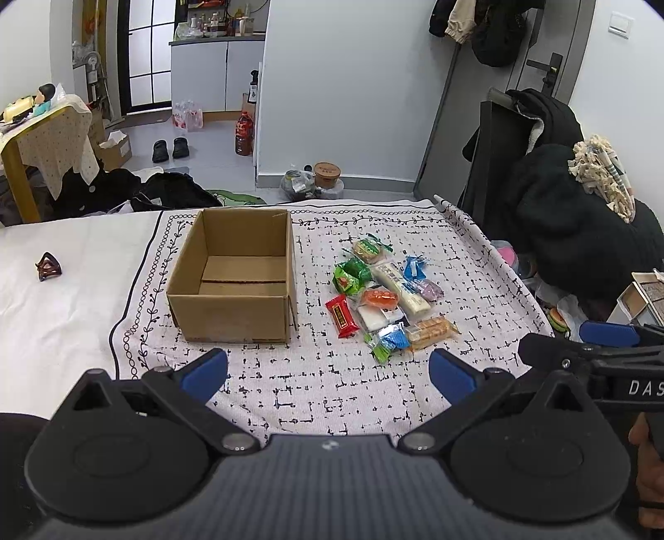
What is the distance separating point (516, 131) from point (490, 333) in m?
0.466

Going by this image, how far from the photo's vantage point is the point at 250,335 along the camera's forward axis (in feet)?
1.261

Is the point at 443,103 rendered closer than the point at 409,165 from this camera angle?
Yes

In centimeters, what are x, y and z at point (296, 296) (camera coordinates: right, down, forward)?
(-4.9, 2.8, 45.8)

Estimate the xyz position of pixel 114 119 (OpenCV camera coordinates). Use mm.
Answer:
(-2150, -1575, 2226)

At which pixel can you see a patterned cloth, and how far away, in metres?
(324, 382), 0.376 metres

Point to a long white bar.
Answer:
[401, 287]

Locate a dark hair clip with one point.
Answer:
[48, 266]

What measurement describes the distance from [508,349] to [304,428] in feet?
1.121

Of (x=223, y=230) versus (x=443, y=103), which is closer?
(x=223, y=230)

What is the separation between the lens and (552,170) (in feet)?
1.574

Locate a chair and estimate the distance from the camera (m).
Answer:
(492, 155), 0.542 m

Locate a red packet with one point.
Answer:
(341,316)

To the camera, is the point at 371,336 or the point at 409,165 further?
the point at 409,165

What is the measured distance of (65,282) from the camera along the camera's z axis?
16.56 inches

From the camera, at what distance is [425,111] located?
139.1cm

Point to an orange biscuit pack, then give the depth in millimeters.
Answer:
[430,331], 424 millimeters

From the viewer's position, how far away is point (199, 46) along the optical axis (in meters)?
1.753

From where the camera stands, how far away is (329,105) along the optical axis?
132.9 cm

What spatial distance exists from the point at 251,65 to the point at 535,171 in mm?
2331

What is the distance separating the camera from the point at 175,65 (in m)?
1.813

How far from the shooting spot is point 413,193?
5.705ft

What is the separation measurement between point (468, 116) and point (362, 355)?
1296 mm
